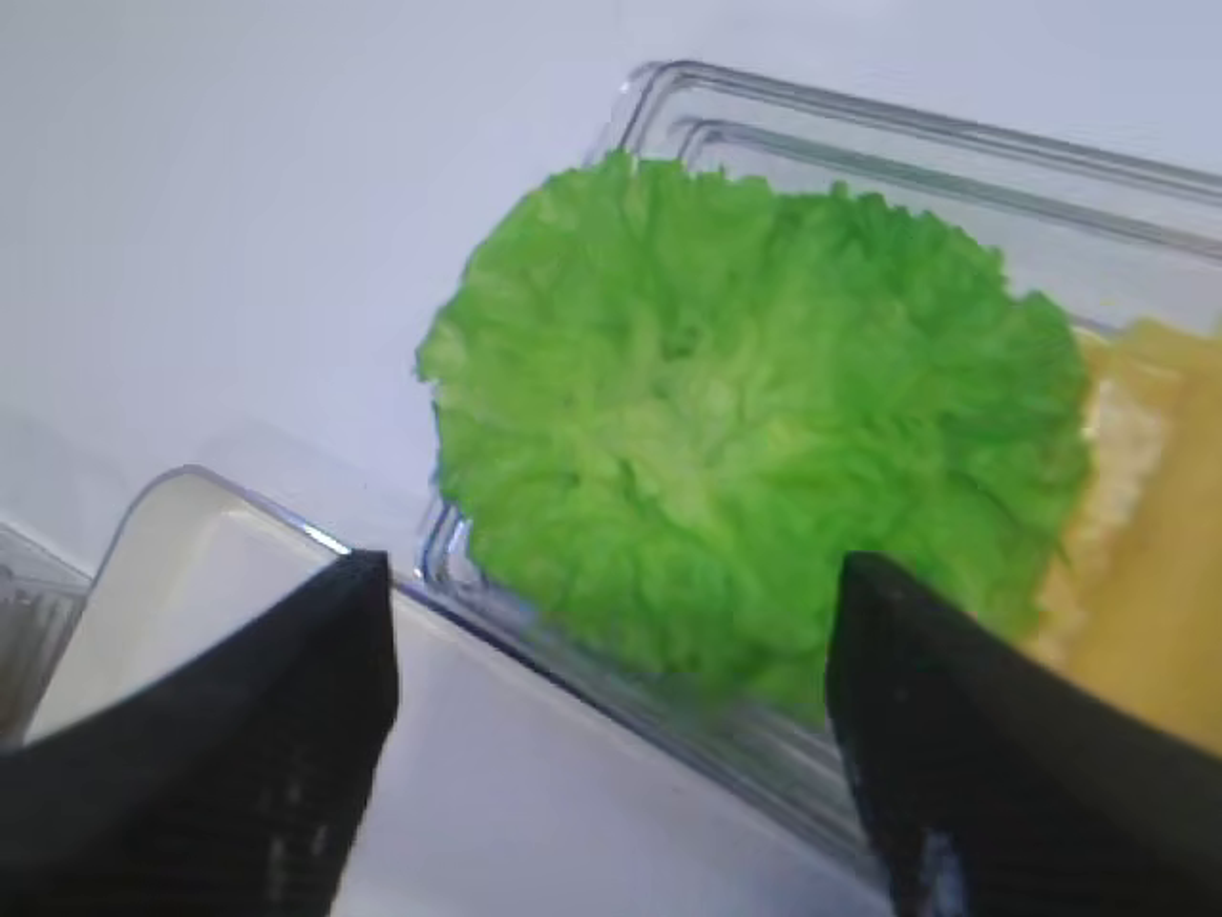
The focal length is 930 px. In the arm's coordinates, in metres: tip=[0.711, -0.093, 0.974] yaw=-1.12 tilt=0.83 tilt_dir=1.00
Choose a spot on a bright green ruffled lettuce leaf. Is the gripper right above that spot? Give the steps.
Bright green ruffled lettuce leaf: pixel (711, 383)
Spot straight below the gripper: (868, 667)
Gap right in the picture: about -0.020 m
Gap up in the picture: about 0.063 m
Picture right, in the arm's axes = (cos(yaw), sin(yaw)) = (cos(-1.12), sin(-1.12)) = (0.436, -0.900)
Picture up, in the arm's axes = (-sin(yaw), cos(yaw)) = (0.900, 0.436)
Move = gap right * picture right + gap up * picture up = -0.020 * (0.436, -0.900) + 0.063 * (0.900, 0.436) = (0.048, 0.045) m
Goal = tip + move = (0.711, -0.093) + (0.048, 0.045) = (0.759, -0.048) m
Length of the move = sqrt(0.048^2 + 0.045^2) = 0.066 m
Lined up (within 0.02 m)? 0.066 >= 0.02, so no
